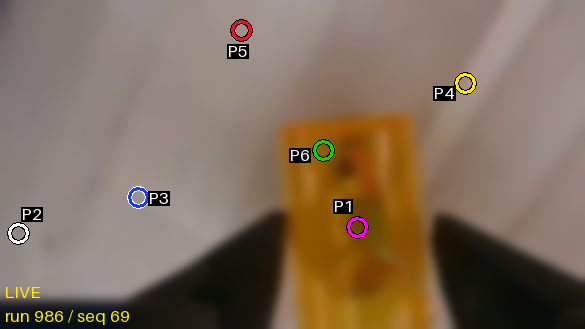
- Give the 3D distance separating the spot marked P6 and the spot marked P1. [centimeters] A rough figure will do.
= 2
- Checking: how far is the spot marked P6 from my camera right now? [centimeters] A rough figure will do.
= 10
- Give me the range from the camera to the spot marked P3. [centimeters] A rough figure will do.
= 14
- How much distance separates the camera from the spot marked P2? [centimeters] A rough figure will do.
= 15
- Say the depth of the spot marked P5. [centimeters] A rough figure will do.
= 12
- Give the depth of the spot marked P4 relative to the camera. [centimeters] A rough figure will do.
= 12
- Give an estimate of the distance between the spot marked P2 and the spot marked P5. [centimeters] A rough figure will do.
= 11
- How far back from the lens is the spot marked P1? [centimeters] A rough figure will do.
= 10
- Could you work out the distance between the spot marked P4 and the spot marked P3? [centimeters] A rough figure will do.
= 12
